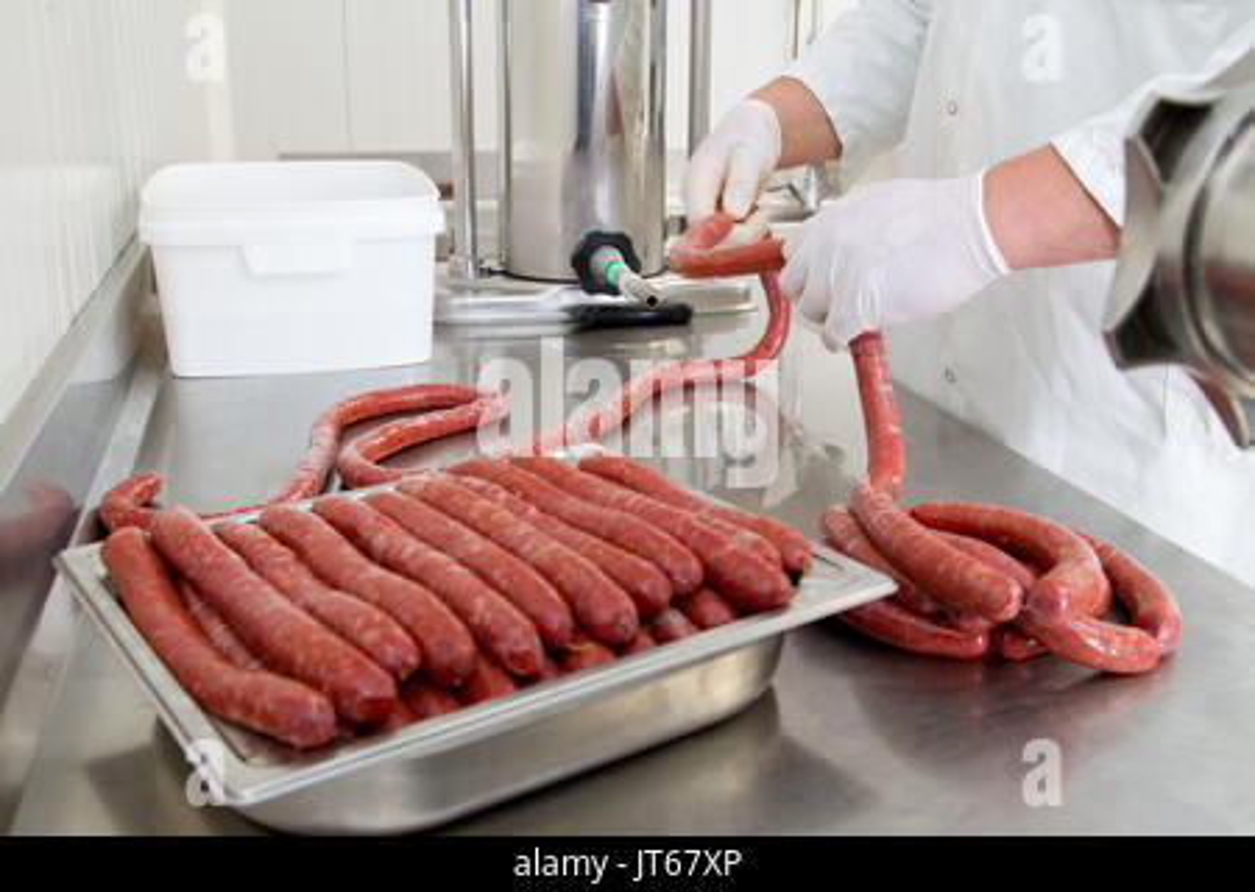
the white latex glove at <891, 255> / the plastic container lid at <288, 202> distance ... 18 inches
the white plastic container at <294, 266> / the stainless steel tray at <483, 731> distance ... 24 inches
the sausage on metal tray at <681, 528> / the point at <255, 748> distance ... 10 inches
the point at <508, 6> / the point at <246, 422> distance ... 18 inches
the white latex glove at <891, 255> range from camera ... 46 inches
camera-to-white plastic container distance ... 52 inches
